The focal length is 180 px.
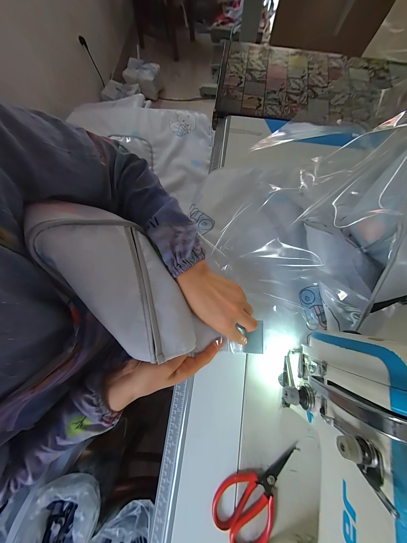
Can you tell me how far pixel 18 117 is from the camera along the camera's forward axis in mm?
189

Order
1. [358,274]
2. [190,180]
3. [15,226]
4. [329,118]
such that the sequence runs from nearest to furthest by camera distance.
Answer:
[15,226]
[358,274]
[329,118]
[190,180]

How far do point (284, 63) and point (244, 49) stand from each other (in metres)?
0.13

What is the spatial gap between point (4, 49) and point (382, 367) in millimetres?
2092

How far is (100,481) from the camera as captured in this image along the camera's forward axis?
52.2cm

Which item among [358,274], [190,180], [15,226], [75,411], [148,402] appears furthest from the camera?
[148,402]

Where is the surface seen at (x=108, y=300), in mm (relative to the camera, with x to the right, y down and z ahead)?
(-128, 38, 239)

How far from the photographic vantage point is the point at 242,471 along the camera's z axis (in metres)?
0.29

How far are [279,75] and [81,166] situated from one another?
627 mm

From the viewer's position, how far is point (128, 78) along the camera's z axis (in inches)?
53.14

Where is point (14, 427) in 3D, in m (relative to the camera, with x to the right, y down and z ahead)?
(-0.236, 0.194, 0.221)

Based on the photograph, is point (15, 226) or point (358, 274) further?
point (358, 274)

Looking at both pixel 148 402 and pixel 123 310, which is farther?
pixel 148 402

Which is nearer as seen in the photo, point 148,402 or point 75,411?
point 75,411

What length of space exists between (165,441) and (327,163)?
638mm

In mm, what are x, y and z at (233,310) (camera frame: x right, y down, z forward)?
(45, 59, 264)

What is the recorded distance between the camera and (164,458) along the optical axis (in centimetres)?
30.7

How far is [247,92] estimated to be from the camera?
18.90 inches

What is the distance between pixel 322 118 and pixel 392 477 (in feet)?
2.26

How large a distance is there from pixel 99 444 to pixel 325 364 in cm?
84.7

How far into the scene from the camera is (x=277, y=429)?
302mm

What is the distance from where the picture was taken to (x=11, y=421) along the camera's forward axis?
0.707 ft

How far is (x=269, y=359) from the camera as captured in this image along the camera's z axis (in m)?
0.33
